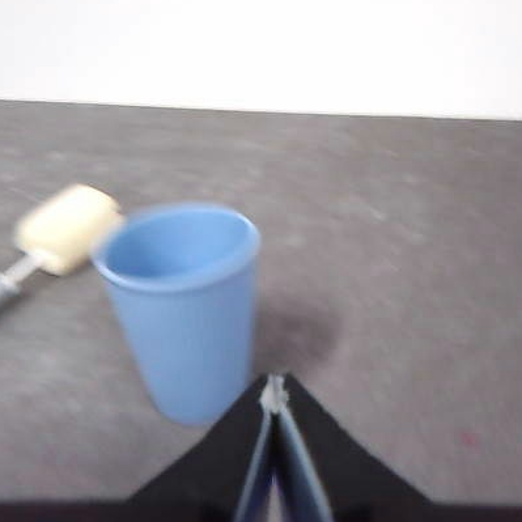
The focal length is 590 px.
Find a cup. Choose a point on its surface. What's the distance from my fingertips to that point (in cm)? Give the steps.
Where the fingertips would meet: at (275, 388), depth ≈ 13.4 cm
Cup: at (177, 266), depth ≈ 34.5 cm
Ahead = object depth - fingertip depth = 34.5 - 13.4 = 21.1 cm
Right of the fingertips ≈ -5.8 cm
Down from the fingertips ≈ -3.1 cm
Straight-line distance = √(ahead² + right² + down²) = √(21.1² + (-5.8)² + (-3.1)²) = 22.1 cm
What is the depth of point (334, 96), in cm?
74.7
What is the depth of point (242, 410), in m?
0.108
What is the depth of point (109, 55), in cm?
80.8
